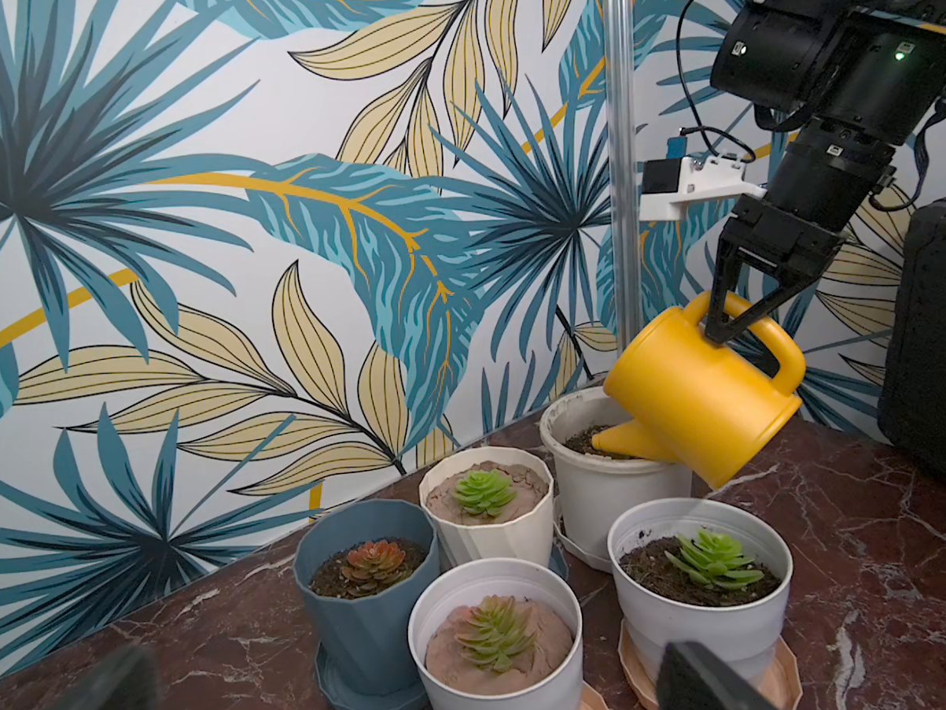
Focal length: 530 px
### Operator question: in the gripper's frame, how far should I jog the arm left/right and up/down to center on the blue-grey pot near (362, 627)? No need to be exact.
left by 4 centimetres, then down by 29 centimetres

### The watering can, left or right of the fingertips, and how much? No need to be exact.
right by 24 centimetres

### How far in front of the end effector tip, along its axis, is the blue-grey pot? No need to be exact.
24 centimetres

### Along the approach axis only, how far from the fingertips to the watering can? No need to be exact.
29 centimetres

